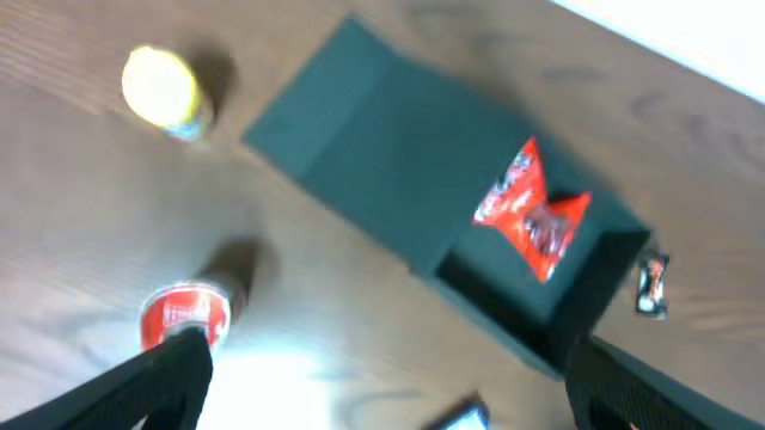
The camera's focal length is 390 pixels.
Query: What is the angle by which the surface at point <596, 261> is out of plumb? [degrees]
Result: ~1°.
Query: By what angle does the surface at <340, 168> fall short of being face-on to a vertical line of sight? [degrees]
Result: ~8°.
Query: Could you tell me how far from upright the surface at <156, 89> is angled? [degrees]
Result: ~71°.
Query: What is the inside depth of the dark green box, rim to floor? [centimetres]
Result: ~7 cm.
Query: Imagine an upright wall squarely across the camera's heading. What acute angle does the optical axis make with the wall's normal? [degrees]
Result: ~79°.
